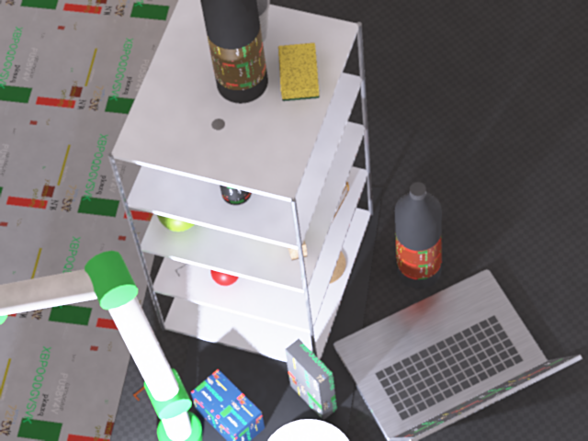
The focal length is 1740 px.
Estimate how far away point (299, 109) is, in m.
2.894
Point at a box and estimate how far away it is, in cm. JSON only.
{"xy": [310, 378], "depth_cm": 318.7}
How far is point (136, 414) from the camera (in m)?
3.346
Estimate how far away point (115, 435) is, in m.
3.328
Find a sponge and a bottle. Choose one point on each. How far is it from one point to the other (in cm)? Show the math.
Sponge: pixel (299, 72), depth ≈ 289.8 cm
Bottle: pixel (418, 237), depth ≈ 326.0 cm
Difference across the image ≈ 35.9 cm
Depth difference = 326.0 − 289.8 = 36.2 cm
Straight-line distance = √(difference across the image² + depth difference²) = √(35.9² + 36.2²) = 51.0 cm
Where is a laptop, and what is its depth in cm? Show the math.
Position in the image: (444, 358)
Edge pixels: (363, 397), (521, 318)
Apparent size = √((521 − 363)² + (397 − 318)²) = 177 px
Physical size ≈ 34.7 cm
Distance = focal length × physical size / apparent size = 1740 × 34.7 / 177 = 341.1 cm
